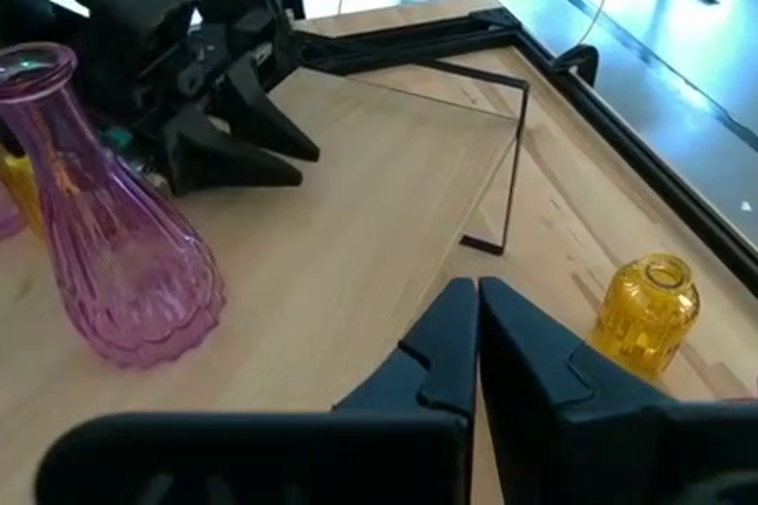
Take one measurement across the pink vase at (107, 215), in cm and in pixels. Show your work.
Physical size ~ 14.8 cm
Edges: (27, 45), (174, 357)
Apparent size = sqrt((174 - 27)**2 + (357 - 45)**2) = 345 px
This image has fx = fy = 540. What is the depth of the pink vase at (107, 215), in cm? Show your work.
Depth = focal length * physical size / apparent size = 540 * 14.8 / 345 = 23.2 cm
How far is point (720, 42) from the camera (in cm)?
254.7
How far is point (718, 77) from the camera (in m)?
2.33
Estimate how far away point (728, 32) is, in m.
2.63
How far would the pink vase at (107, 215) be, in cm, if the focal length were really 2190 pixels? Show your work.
Depth = focal length * physical size / apparent size = 2190 * 14.8 / 345 = 93.9 cm
